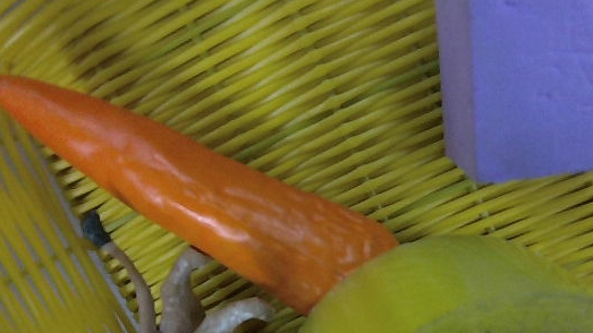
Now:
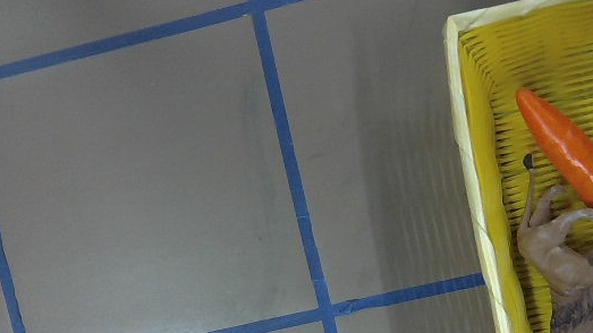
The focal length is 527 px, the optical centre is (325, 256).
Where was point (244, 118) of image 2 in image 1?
out of view
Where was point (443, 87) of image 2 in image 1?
out of view
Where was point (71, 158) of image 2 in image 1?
out of view
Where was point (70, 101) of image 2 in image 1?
out of view
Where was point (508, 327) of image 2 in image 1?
out of view
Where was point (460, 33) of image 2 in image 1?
out of view
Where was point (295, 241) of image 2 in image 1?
out of view
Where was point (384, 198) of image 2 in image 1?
out of view
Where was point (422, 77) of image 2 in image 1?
out of view
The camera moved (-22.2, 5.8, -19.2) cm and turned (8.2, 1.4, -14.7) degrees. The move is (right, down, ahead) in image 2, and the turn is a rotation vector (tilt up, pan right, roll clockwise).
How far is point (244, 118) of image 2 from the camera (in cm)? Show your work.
Match in image 1: out of view, so can't triangulate
Depth ≈ 40.1 cm
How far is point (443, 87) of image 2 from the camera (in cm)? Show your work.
Match in image 1: out of view, so can't triangulate
Depth ≈ 39.3 cm
